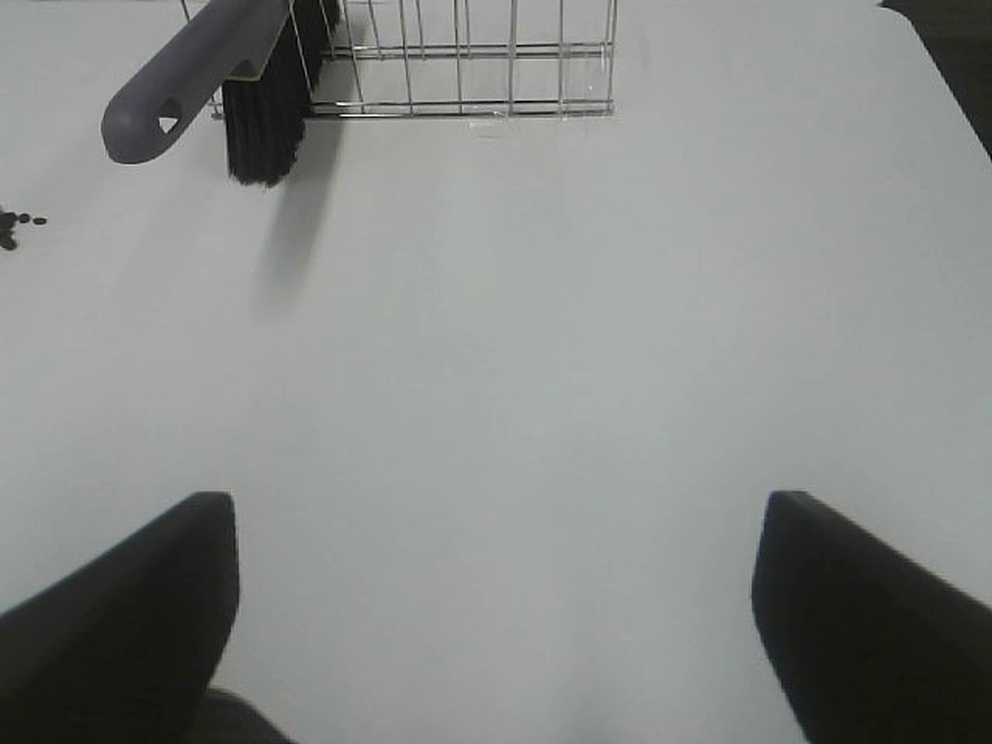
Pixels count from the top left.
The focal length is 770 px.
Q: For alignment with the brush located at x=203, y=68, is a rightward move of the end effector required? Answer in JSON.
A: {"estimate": false}
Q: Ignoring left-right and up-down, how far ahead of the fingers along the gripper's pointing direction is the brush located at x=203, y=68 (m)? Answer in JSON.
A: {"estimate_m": 0.336}
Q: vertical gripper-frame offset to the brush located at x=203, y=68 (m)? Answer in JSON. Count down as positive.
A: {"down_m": -0.062}
